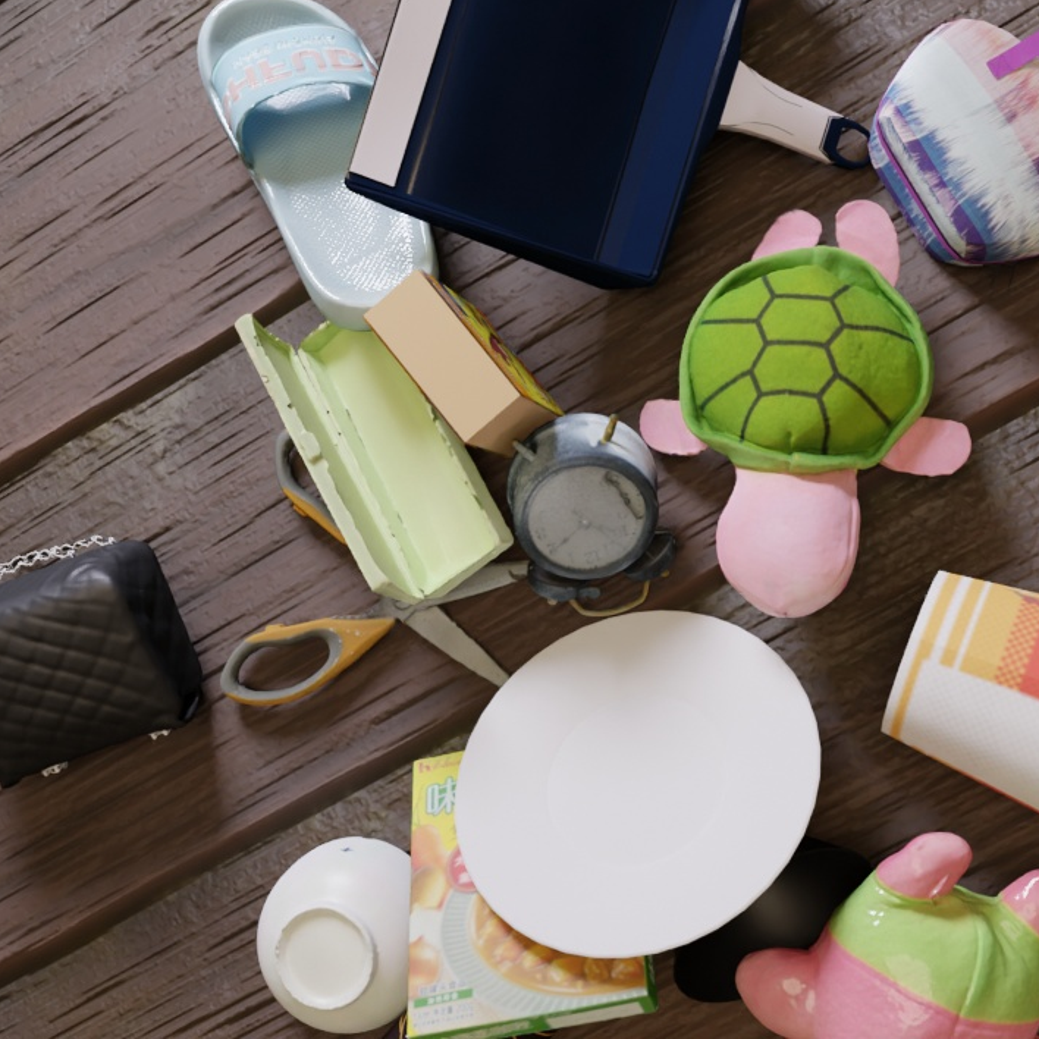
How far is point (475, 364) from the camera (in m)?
0.74
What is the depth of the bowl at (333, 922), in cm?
80.0
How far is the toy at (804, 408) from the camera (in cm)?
75.1
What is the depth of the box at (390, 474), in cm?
78.4
